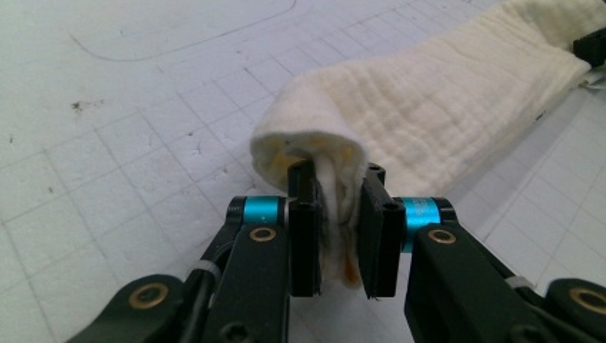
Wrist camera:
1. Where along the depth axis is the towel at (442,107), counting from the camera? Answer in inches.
6.1
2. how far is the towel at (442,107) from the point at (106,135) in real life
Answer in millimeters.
158
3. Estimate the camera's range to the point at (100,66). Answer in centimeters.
15.7
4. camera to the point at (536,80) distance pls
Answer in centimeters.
18.5
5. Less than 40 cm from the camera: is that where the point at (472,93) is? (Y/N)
Y
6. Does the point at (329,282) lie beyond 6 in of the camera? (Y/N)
N
